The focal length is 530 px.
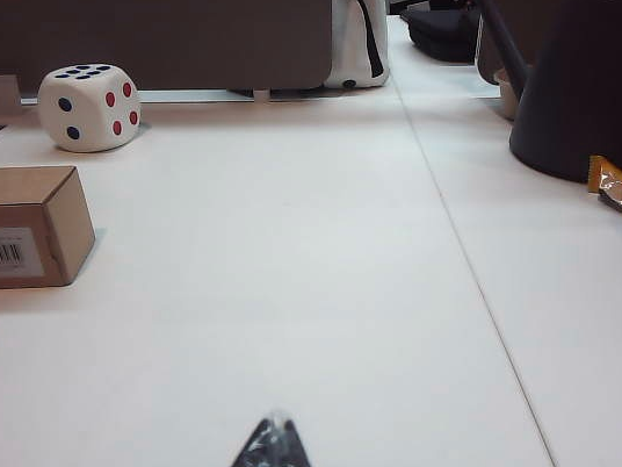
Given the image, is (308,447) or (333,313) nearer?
(308,447)

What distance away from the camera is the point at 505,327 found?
0.338 meters

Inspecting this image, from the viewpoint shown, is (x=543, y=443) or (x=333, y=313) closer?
(x=543, y=443)

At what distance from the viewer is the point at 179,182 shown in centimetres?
53.3

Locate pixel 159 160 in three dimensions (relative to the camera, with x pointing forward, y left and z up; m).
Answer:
(0.582, 0.166, 0.080)

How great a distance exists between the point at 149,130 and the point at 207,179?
0.586 feet

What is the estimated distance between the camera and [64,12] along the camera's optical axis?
684 millimetres

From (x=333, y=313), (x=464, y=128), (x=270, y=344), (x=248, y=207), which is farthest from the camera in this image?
(x=464, y=128)

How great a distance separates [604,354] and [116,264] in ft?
1.120

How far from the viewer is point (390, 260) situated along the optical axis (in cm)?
40.5

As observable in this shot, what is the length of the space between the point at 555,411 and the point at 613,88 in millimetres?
323

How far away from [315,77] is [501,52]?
24.7 cm

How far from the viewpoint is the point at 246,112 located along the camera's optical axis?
72.3 centimetres

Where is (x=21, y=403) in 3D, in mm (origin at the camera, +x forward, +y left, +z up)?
(297, 158, -93)

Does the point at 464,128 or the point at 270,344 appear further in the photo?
the point at 464,128

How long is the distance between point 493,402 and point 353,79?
1.916ft

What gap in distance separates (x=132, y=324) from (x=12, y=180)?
5.63 inches

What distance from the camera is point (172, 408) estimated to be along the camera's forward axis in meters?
0.292

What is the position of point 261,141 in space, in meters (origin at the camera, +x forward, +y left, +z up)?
(0.626, 0.059, 0.110)

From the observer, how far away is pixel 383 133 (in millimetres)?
640

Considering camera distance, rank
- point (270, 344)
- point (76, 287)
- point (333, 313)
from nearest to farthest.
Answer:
point (270, 344)
point (333, 313)
point (76, 287)

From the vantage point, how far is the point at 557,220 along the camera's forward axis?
1.478 ft

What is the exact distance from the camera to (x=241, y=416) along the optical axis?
0.936ft
